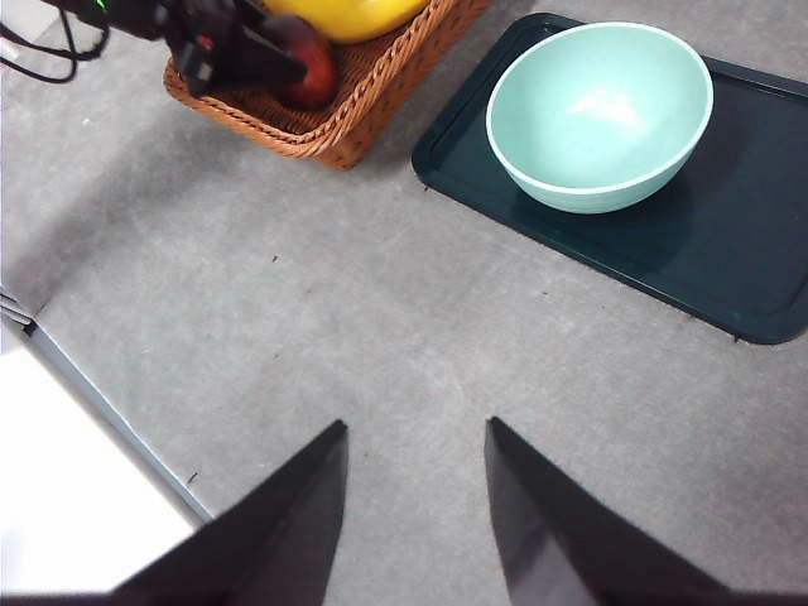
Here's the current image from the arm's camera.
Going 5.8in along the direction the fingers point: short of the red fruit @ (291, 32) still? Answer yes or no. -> yes
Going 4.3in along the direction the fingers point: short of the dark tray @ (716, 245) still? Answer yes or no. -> yes
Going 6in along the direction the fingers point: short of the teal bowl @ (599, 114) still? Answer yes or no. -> yes
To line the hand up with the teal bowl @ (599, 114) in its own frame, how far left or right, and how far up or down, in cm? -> Go 12.0cm right and 5.1cm up.
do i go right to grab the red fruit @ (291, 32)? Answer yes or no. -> no
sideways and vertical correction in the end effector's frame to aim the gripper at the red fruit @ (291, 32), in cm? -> Move 8.8cm left and 10.4cm up.
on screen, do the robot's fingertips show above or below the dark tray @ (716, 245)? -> In the frame, the robot's fingertips are below the dark tray @ (716, 245).
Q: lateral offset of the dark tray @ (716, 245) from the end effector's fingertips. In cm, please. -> Maybe 17.0cm right.
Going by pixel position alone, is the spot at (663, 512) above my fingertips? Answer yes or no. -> No.
